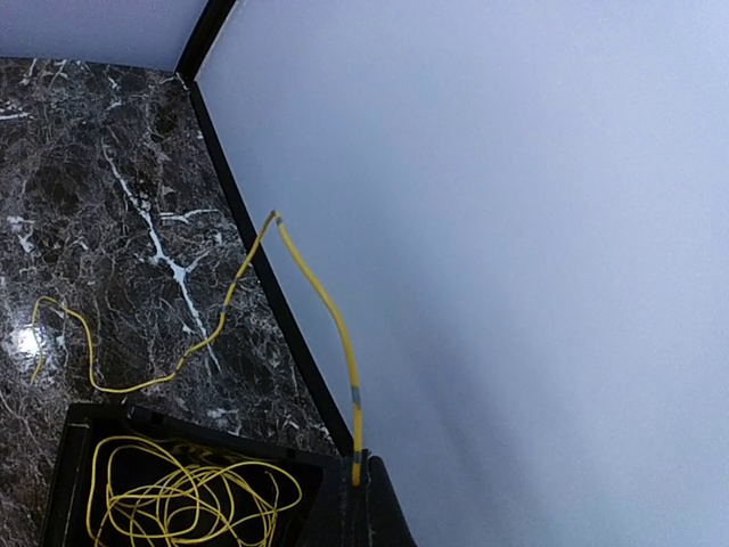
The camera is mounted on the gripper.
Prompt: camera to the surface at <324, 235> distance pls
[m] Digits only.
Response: 0.382

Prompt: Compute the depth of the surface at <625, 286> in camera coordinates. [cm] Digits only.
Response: 20.6

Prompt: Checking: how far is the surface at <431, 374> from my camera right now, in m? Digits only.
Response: 0.313

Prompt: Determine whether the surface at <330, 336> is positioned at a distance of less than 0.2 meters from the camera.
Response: nope

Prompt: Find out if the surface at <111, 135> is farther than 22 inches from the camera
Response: nope

